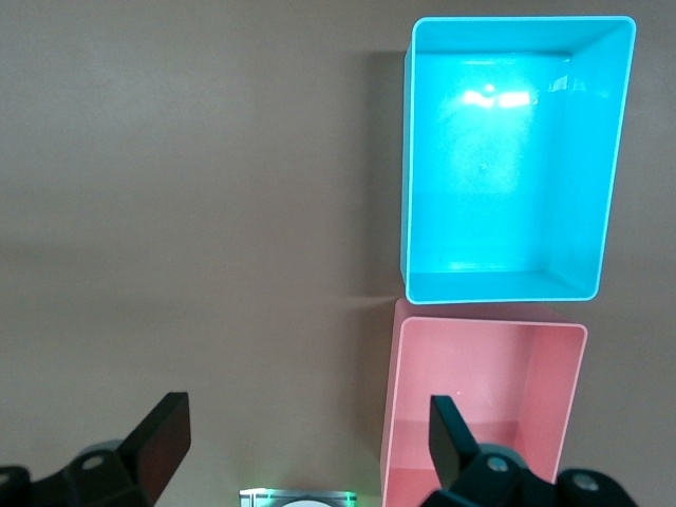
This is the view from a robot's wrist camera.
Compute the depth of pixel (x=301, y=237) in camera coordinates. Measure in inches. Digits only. 21.4
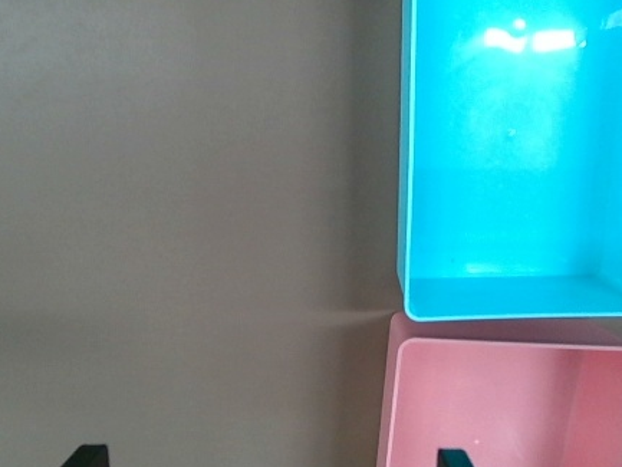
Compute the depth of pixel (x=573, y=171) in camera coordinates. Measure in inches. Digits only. 19.8
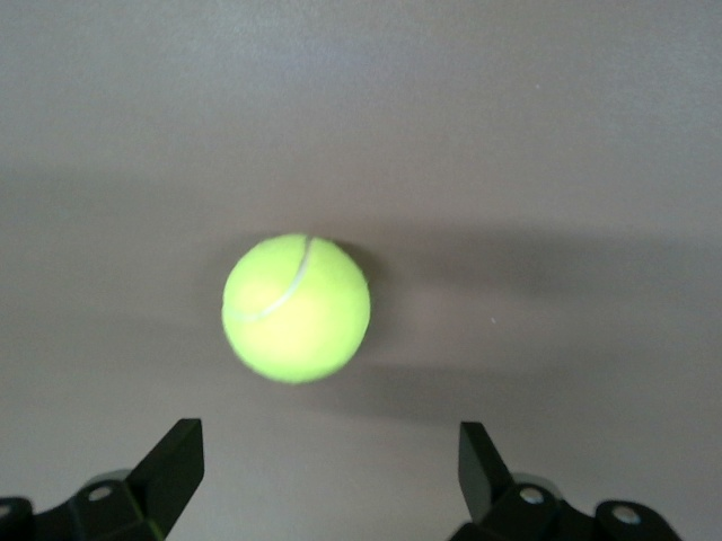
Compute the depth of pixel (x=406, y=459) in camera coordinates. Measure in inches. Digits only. 9.3
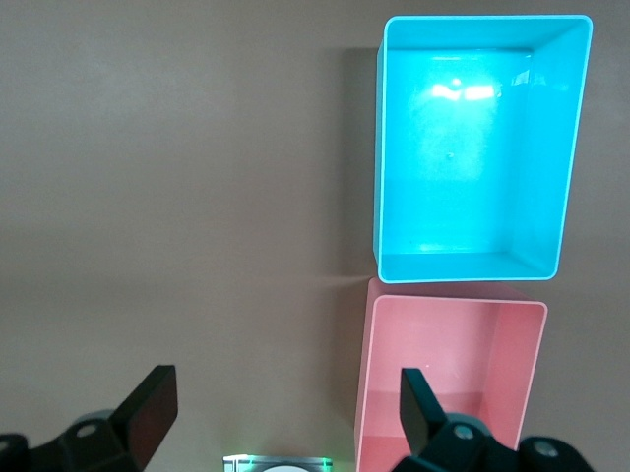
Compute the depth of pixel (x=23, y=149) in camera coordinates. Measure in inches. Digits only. 20.3
